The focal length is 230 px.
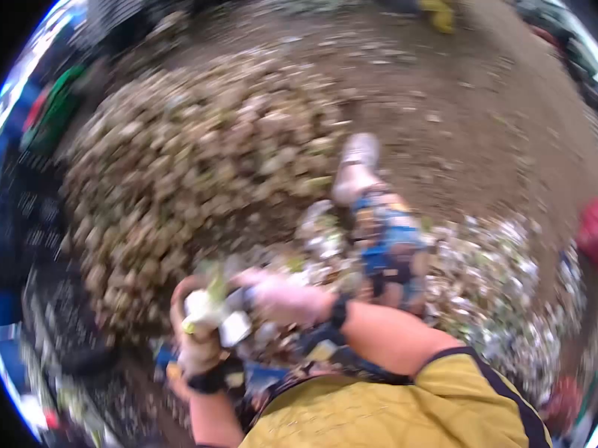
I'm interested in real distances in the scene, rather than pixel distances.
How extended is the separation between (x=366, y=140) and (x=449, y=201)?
0.342m

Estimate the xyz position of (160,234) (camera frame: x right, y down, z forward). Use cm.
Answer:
(-40.8, 2.7, 58.7)

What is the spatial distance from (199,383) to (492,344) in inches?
33.44

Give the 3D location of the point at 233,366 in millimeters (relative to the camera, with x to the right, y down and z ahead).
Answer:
(-100, 205, 278)

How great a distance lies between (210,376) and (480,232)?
84.7 centimetres

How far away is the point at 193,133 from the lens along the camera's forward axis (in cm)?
51.7

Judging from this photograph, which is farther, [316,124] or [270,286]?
[316,124]

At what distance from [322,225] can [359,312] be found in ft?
1.214

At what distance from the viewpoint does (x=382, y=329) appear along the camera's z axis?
0.247m

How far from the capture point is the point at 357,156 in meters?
0.605

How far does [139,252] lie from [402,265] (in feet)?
2.152

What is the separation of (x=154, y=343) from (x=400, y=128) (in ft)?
3.571

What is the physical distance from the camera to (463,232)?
616mm

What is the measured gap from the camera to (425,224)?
0.649m

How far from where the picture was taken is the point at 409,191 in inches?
26.06

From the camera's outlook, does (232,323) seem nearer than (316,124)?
Yes

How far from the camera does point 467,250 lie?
58.9cm

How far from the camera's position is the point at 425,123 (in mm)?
651

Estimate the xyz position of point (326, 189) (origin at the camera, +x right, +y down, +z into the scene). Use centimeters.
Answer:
(7.3, -9.3, 60.7)

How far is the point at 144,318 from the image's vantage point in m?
0.555
